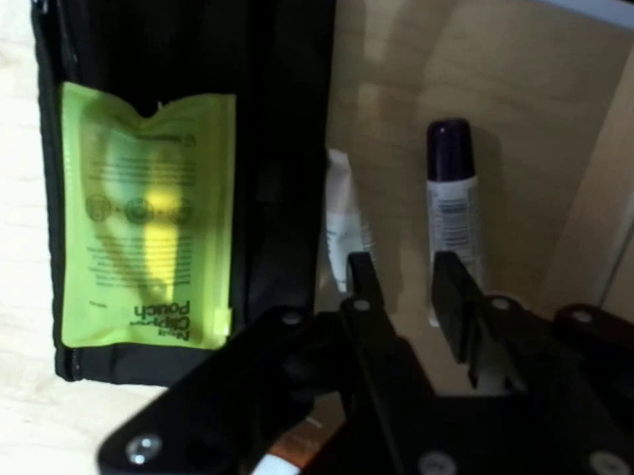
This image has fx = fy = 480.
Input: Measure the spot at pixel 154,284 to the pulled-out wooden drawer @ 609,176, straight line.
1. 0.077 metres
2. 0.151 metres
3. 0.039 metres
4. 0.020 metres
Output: 2. 0.151 metres
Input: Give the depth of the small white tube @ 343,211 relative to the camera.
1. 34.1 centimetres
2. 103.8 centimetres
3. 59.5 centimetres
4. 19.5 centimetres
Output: 4. 19.5 centimetres
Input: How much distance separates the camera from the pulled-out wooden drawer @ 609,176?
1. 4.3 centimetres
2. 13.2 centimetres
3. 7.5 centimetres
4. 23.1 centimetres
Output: 2. 13.2 centimetres
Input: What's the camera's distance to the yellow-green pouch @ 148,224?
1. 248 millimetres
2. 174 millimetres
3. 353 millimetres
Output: 2. 174 millimetres
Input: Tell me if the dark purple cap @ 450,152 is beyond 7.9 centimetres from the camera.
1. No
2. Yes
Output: 2. Yes
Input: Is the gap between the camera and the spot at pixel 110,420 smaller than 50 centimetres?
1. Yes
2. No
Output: 1. Yes
